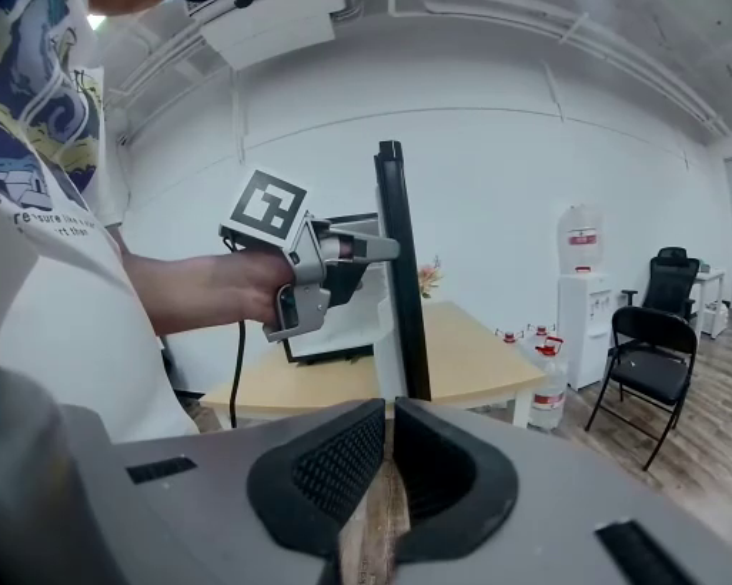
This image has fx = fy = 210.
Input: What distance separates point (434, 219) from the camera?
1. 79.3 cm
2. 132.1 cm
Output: 2
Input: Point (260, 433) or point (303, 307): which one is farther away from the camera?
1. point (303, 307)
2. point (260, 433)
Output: 1
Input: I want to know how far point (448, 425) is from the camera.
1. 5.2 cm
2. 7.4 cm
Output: 2
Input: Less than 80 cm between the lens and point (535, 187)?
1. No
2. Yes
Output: 1
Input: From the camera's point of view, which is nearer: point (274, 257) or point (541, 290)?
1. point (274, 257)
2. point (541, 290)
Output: 1
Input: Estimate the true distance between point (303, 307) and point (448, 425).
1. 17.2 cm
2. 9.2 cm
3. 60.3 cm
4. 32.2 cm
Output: 1
